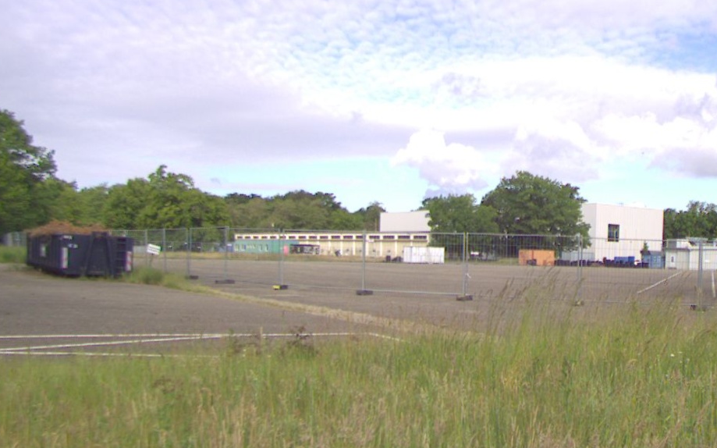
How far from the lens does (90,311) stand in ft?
49.2

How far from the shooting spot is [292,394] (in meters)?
5.45

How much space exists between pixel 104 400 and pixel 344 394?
163 centimetres

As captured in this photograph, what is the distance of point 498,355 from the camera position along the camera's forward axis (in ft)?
21.2

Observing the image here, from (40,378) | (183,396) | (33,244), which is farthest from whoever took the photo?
(33,244)

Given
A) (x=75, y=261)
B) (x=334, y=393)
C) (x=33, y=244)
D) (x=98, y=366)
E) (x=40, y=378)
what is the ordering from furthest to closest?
(x=33, y=244)
(x=75, y=261)
(x=98, y=366)
(x=40, y=378)
(x=334, y=393)

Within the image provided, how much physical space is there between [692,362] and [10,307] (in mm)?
12826

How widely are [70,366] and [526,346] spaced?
368cm

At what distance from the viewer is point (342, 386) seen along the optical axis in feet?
17.8

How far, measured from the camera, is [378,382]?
581 centimetres

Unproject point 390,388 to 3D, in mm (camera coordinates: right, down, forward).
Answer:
(256, 1195, 5845)

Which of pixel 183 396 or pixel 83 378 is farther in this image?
pixel 83 378

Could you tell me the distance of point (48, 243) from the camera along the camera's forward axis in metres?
31.7

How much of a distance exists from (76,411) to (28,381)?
36.9 inches

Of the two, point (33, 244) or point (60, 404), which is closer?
point (60, 404)

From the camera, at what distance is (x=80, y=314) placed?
14321 millimetres

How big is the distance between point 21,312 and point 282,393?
10.4 m

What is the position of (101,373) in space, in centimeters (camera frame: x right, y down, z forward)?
(-186, 108, 614)

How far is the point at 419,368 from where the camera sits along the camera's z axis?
6.37 m

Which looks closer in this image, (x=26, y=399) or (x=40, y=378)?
(x=26, y=399)

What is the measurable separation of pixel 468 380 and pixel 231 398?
1656 millimetres

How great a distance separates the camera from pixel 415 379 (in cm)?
602

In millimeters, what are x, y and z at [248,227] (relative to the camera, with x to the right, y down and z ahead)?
(-3714, 179, 28733)
